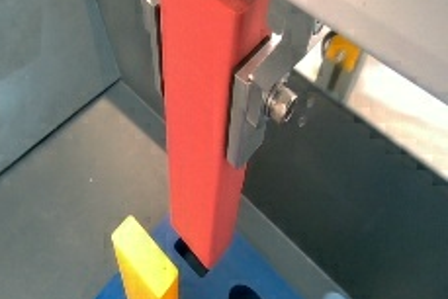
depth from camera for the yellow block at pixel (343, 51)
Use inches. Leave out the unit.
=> 12.9
